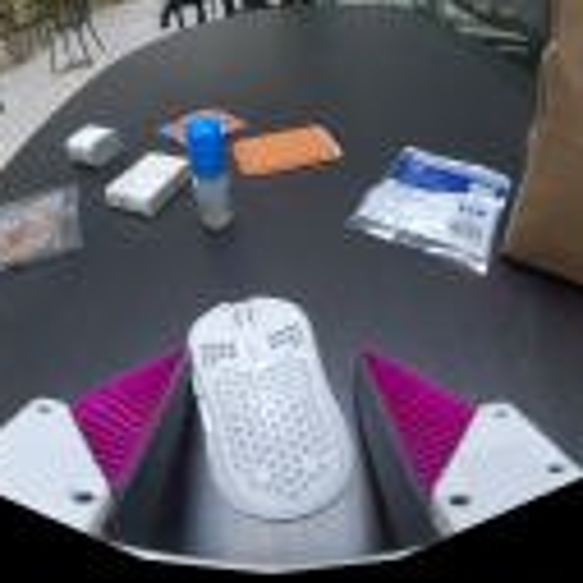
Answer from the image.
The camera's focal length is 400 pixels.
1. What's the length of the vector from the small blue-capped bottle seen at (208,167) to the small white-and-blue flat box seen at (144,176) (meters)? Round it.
0.09 m.
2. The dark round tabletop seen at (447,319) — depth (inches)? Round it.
9 in.
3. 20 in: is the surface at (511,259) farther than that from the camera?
No.
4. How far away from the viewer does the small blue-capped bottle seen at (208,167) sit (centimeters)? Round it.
26 cm.
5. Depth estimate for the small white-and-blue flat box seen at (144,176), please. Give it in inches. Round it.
13 in.
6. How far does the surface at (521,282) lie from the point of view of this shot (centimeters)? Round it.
25 cm.
